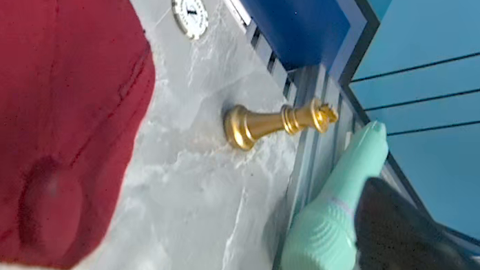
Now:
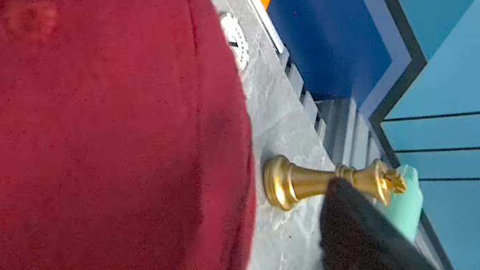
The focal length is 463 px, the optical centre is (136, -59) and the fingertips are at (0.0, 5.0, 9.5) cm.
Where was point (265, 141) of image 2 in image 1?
[226, 94]
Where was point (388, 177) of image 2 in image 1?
[323, 109]
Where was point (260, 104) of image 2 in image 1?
[221, 63]
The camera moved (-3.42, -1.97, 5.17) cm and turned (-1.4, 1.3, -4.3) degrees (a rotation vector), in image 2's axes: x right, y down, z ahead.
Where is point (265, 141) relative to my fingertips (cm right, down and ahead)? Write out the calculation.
Same point in image 1: (226, 94)
Lens distortion: small
Corrected for the turn = (226, 94) rotated by (1.4, -1.3, 4.3) degrees = (203, 87)
Parallax in x = 203 - 265 = -62 px
Pixels from centre = 203 - 136 = 67 px
Depth = (focal length * move right - pixels from centre * move ahead) / parallax = (463 * (-3.42) - 67 * 5.17) / (-62) = (-1583.46 - 346.39) / (-62) = -1929.85 / (-62) = 31.1 cm
Right of the camera: about 8.7 cm
Down from the camera: about 12.6 cm
From the fingertips = (right, down, depth) - fingertips = (8.7, 12.6, 31.1) - (0.0, 5.0, 9.5) = (8.7, 7.6, 21.6) cm
Between the fingers? no
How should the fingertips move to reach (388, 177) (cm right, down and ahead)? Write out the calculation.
Same point in image 1: (323, 109)
Lens distortion: small
Corrected for the turn = (323, 109) rotated by (1.4, -1.3, 4.3) degrees = (297, 108)
Parallax in x = 297 - 388 = -91 px
Pixels from centre = 297 - 136 = 161 px
Depth = (focal length * move right - pixels from centre * move ahead) / parallax = (463 * (-3.42) - 161 * 5.17) / (-91) = (-1583.46 - 832.37) / (-91) = -2415.83 / (-91) = 26.5 cm
Right of the camera: about 14.5 cm
Down from the camera: about 12.6 cm
From the fingertips = (right, down, depth) - fingertips = (14.5, 12.6, 26.5) - (0.0, 5.0, 9.5) = (14.5, 7.6, 17.0) cm
Between the fingers? no
